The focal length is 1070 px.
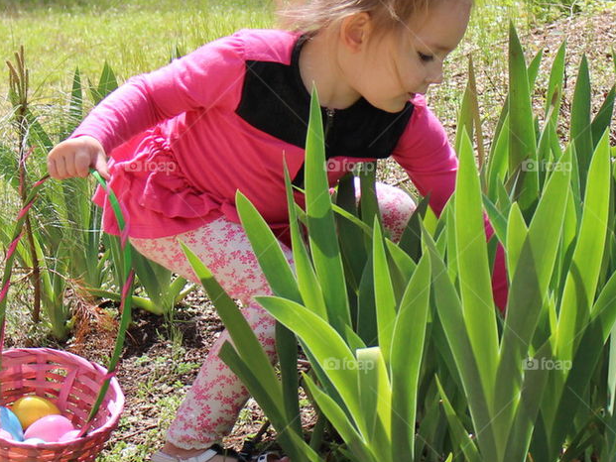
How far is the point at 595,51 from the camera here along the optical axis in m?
3.60

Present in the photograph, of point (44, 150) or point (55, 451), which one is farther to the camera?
point (44, 150)

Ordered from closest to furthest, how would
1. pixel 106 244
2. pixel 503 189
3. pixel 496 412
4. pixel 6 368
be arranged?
pixel 496 412, pixel 503 189, pixel 6 368, pixel 106 244

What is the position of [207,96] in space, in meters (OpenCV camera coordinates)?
(-0.20, -0.27, 2.13)

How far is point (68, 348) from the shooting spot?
268cm

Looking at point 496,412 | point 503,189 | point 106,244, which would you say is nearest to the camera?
point 496,412

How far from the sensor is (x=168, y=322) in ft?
8.79

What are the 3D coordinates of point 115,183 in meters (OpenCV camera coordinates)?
(-0.40, -0.10, 2.25)

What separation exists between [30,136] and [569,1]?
8.50 feet

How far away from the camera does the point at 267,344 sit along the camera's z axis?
2.03 metres

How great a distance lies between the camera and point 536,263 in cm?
146

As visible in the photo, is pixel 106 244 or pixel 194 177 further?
pixel 106 244

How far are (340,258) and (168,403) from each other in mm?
794

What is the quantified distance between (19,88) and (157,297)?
1.98 feet

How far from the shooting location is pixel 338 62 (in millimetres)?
2133

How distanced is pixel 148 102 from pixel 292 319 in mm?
712

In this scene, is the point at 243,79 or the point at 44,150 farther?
the point at 44,150

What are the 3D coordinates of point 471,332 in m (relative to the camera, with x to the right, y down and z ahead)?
(0.23, 0.15, 1.53)

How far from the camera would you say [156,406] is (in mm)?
2415

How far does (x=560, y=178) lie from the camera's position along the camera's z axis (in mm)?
1458

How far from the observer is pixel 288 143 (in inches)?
85.9

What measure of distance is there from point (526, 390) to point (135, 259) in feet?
3.97

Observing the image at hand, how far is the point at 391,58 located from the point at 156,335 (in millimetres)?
1061
